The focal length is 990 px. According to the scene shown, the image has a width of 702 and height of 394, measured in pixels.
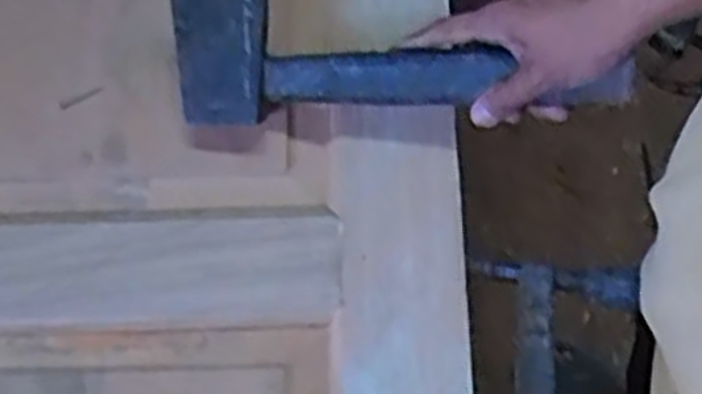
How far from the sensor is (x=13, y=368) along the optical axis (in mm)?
718

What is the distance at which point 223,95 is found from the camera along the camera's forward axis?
2.390 feet

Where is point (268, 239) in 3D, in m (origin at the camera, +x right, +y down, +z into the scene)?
(-0.061, 0.031, 0.739)

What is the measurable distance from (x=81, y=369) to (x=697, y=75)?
1195mm

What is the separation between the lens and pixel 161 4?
0.81m

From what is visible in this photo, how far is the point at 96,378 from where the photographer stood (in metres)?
0.71

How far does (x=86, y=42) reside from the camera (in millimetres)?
791

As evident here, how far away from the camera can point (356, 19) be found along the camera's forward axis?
0.80 m

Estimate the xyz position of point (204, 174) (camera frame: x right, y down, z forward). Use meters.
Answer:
(-0.112, -0.017, 0.770)

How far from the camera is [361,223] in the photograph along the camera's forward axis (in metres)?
0.74

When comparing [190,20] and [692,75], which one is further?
[692,75]

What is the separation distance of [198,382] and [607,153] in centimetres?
105.4

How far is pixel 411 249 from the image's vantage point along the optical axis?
72.4 cm

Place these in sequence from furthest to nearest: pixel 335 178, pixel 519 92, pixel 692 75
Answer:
pixel 692 75, pixel 335 178, pixel 519 92

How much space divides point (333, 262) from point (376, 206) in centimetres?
5.3

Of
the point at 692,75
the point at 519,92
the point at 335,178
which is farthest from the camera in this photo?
the point at 692,75

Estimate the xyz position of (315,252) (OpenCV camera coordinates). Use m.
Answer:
(-0.026, 0.041, 0.732)

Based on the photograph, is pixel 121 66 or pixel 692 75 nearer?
pixel 121 66

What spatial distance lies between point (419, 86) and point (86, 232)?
271 millimetres

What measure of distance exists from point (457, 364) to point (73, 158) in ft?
1.08

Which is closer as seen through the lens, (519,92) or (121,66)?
(519,92)

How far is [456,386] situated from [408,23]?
290 millimetres

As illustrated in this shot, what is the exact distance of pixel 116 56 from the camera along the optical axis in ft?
2.59
